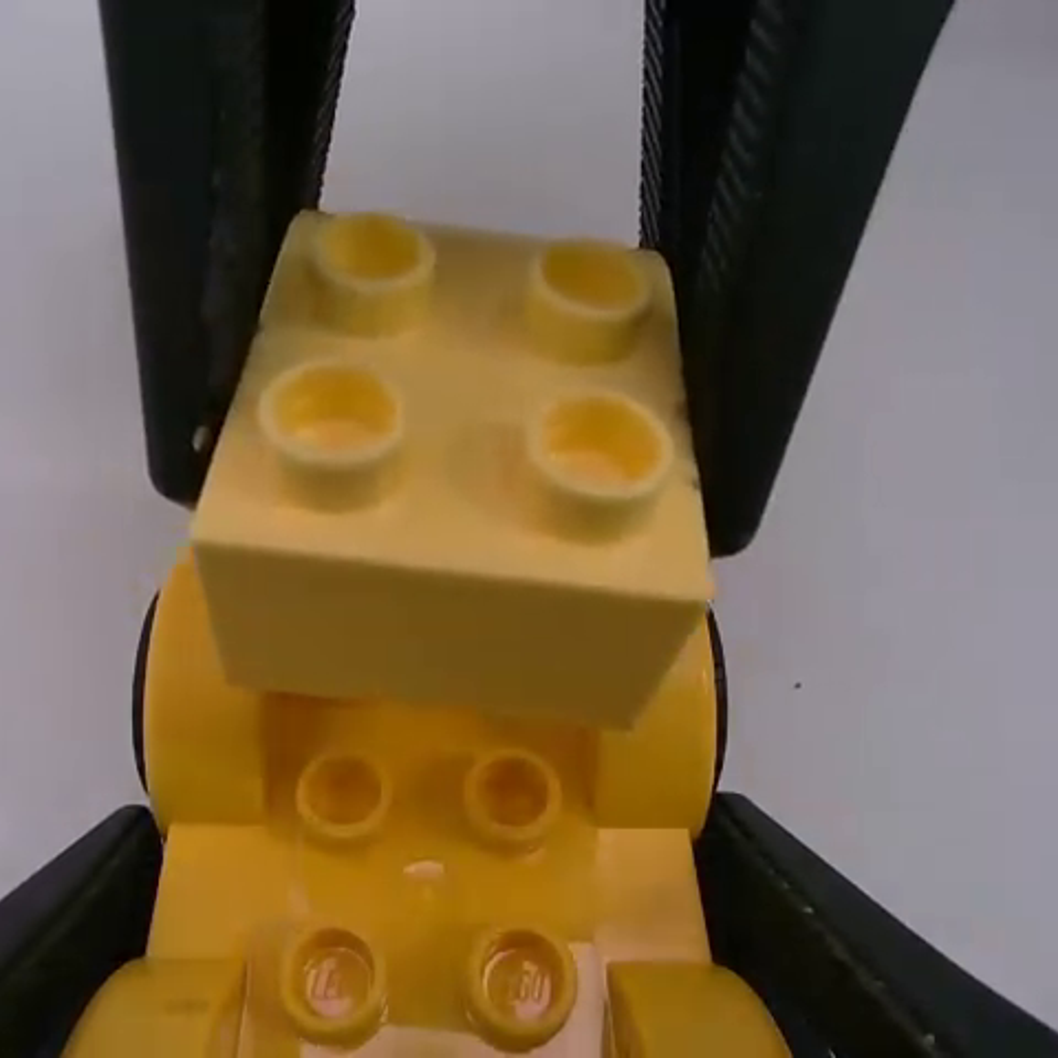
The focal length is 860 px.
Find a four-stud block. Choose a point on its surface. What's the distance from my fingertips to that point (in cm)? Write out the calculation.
Where the fingertips would meet: at (428, 849), depth ≈ 9.5 cm
Four-stud block: at (461, 441), depth ≈ 5.7 cm
Ahead = object depth - fingertip depth = 5.7 - 9.5 = -3.8 cm
Right of the fingertips ≈ 0.2 cm
Down from the fingertips ≈ -4.1 cm
Distance = sqrt(ahead^2 + right^2 + down^2) = sqrt((-3.8)^2 + 0.2^2 + (-4.1)^2) = 5.6 cm
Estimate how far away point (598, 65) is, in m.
0.24
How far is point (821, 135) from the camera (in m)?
0.05
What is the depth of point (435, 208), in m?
0.19
